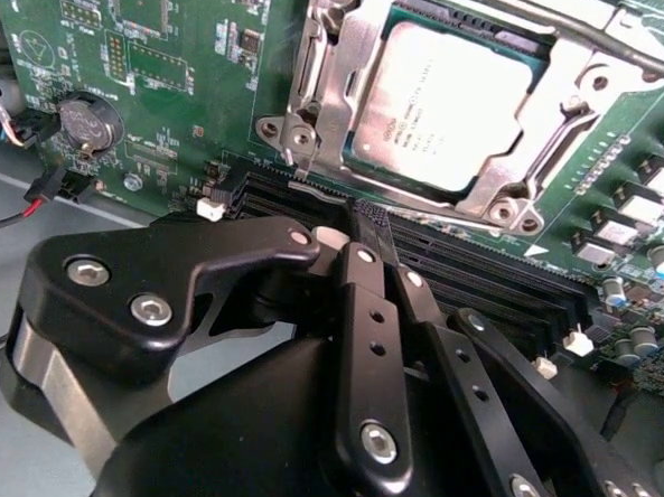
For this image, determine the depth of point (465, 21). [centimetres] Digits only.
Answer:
11.2
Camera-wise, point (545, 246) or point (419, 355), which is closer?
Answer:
point (419, 355)
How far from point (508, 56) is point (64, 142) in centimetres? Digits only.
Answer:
16.7
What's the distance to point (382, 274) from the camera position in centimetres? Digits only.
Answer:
11.6
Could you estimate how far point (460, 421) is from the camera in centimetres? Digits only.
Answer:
7.8
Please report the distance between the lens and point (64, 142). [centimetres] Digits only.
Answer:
17.8
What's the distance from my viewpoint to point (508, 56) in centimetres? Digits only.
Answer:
11.2
